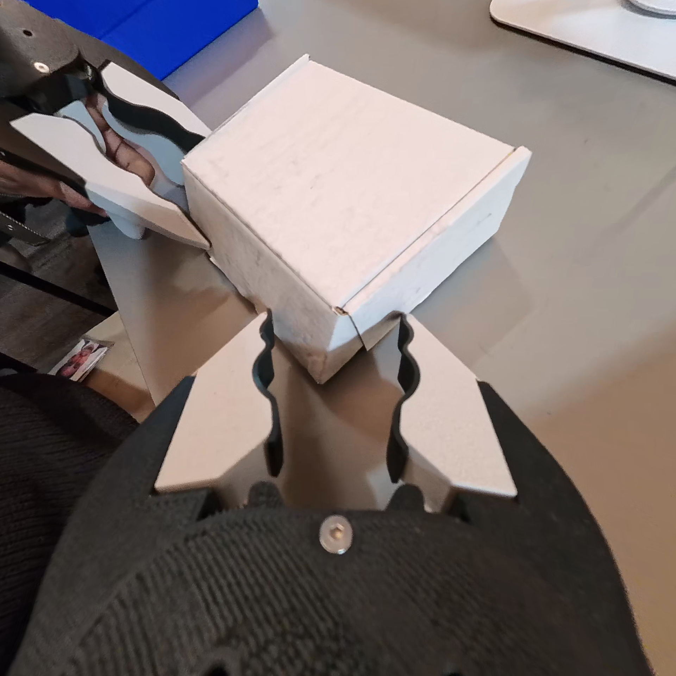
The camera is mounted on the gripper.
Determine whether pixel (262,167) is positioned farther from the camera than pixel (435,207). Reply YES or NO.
YES
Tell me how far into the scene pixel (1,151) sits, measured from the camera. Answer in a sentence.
From the viewpoint of this photo, pixel (1,151) is 14 cm away.
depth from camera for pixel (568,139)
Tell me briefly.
The depth at pixel (568,139) is 18 cm.
